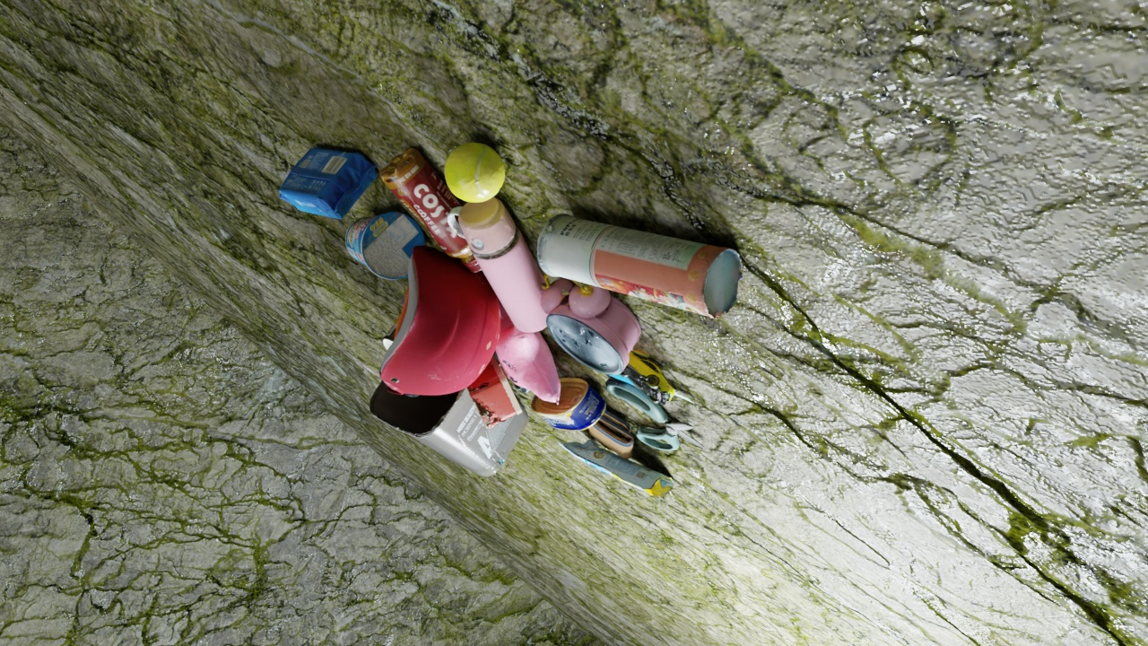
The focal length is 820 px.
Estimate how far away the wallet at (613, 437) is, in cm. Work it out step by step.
Edges: (589, 427), (631, 456)
True span across the view ≈ 8.4 cm
Span in the image = √((631 - 589)² + (456 - 427)²) = 51 px
Depth = focal length × true span / span in the image = 820 × 8.4 / 51 = 135.1 cm
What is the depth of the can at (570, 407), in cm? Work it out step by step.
Edges: (560, 379), (601, 417)
True span across the view ≈ 8.9 cm
Span in the image = √((601 - 560)² + (417 - 379)²) = 56 px
Depth = focal length × true span / span in the image = 820 × 8.9 / 56 = 130.3 cm
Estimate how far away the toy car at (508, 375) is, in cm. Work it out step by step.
Edges: (494, 356), (526, 393)
True span across the view ≈ 8.2 cm
Span in the image = √((526 - 494)² + (393 - 356)²) = 49 px
Depth = focal length × true span / span in the image = 820 × 8.2 / 49 = 137.2 cm
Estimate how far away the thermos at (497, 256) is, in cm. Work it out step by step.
Edges: (465, 204), (545, 328)
True span across the view ≈ 18.7 cm
Span in the image = √((545 - 465)² + (328 - 204)²) = 148 px
Depth = focal length × true span / span in the image = 820 × 18.7 / 148 = 103.6 cm
